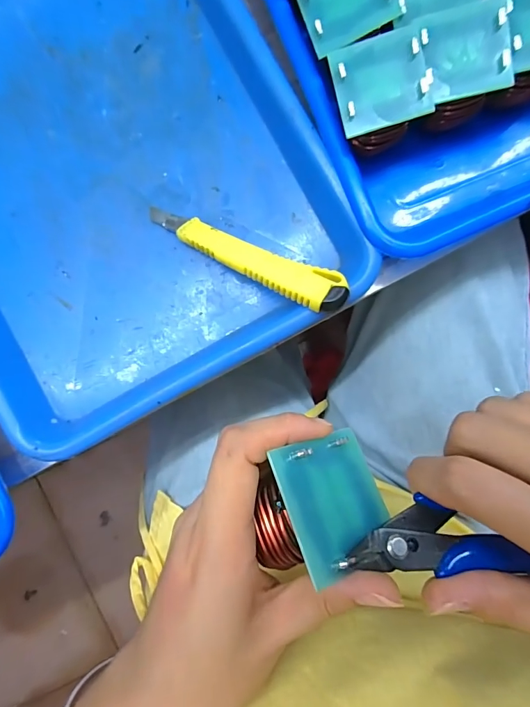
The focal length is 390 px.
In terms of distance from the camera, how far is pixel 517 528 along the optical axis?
0.119m

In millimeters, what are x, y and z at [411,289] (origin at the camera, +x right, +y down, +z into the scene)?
(123, -54, 327)

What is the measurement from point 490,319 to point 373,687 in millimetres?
249

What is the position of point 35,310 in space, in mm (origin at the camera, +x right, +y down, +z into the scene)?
(-152, -29, 258)

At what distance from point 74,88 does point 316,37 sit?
16.6cm

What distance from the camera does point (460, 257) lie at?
0.299 metres

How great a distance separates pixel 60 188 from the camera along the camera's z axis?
263 millimetres

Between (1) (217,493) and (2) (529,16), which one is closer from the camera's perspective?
(1) (217,493)

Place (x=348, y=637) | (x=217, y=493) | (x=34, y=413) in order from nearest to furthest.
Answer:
(x=217, y=493)
(x=348, y=637)
(x=34, y=413)

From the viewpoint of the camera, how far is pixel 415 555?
131 mm

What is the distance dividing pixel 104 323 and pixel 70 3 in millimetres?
220

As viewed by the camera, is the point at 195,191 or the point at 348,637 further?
the point at 195,191

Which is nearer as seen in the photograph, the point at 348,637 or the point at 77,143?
the point at 348,637

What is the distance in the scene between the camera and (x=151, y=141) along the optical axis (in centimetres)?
26.0

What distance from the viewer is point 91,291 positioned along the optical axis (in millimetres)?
259

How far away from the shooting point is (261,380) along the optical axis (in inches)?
15.37

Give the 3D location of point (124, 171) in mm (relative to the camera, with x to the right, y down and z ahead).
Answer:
(-94, -122, 259)

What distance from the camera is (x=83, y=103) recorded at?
0.262 m

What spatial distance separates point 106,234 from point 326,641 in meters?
0.268

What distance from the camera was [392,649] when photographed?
0.624 ft

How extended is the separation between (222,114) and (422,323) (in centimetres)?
21.8

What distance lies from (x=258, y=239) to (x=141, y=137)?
106 mm

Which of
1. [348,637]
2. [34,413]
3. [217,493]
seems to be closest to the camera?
[217,493]
